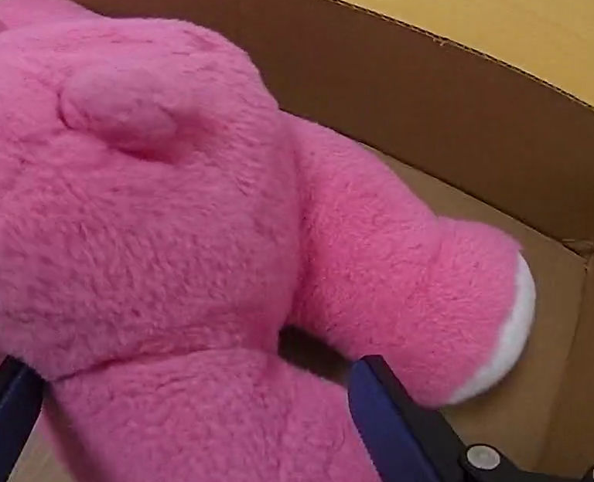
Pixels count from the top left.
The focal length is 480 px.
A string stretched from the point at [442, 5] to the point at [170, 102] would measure 0.325 m.
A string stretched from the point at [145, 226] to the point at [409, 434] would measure 0.071 m.
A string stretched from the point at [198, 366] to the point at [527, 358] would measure 0.171 m.
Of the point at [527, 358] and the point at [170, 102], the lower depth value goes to the point at [170, 102].
